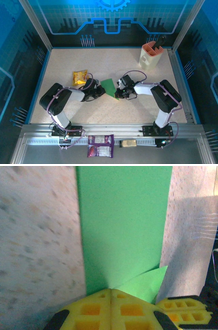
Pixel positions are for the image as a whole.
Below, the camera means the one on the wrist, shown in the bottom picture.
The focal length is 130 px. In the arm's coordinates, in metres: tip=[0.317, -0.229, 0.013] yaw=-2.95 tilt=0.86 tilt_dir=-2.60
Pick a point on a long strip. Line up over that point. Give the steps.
Long strip: at (122, 227)
Going straight down, the gripper lands at: (106, 294)
Error right in the image ≈ 0.015 m
Error up in the image ≈ 0.047 m
Image right, in the arm's axes = (cos(yaw), sin(yaw)) = (cos(-2.95), sin(-2.95)) = (-0.982, -0.190)
Image up, in the arm's axes = (-sin(yaw), cos(yaw)) = (0.190, -0.982)
Move = error right × image right + error up × image up = 0.015 × (-0.982, -0.190) + 0.047 × (0.190, -0.982) = (-0.006, -0.049) m
New position = tip + move = (0.317, -0.229) + (-0.006, -0.049) = (0.311, -0.278) m
Distance to move = √((-0.006)² + (-0.049)²) = 0.049 m
Already lined up (within 0.02 m)? 0.049 ≥ 0.02, so no
